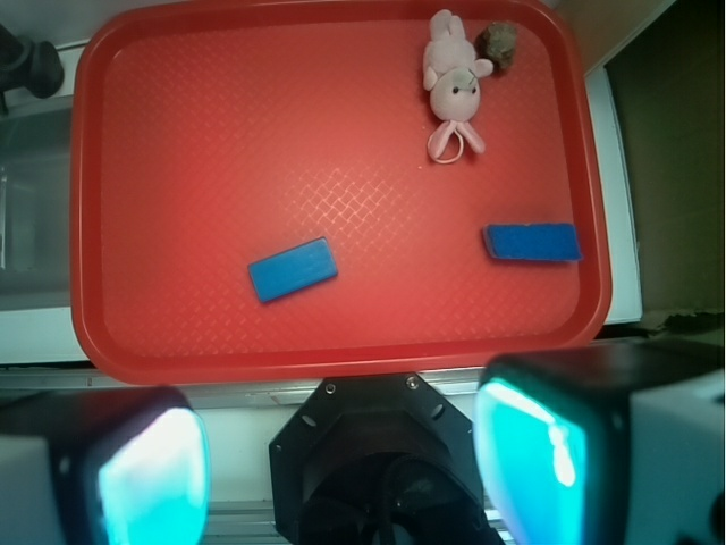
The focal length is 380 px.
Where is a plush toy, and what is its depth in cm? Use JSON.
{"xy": [452, 67], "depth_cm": 29.7}
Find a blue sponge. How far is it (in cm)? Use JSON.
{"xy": [538, 241], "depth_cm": 29.9}
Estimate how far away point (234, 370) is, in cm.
28.0
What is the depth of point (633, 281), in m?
0.310
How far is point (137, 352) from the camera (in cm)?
29.7
